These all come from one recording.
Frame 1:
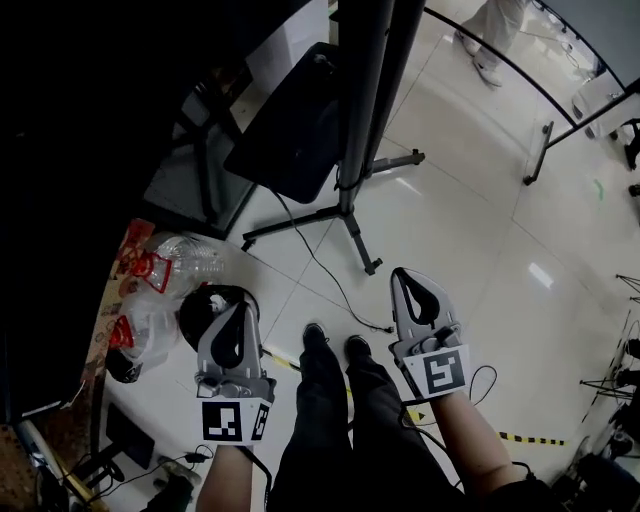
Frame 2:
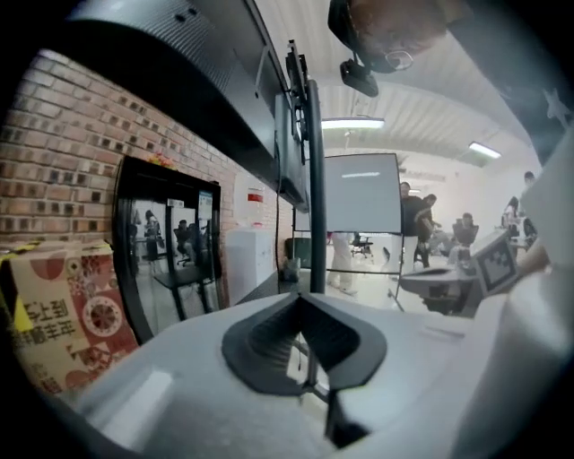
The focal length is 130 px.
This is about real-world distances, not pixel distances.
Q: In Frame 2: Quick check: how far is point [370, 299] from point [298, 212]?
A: Roughly 134cm.
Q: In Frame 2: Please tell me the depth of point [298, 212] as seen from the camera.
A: Roughly 153cm.
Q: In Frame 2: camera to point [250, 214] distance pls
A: It's roughly 95cm from the lens.
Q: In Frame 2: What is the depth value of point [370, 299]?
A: Its depth is about 135cm.
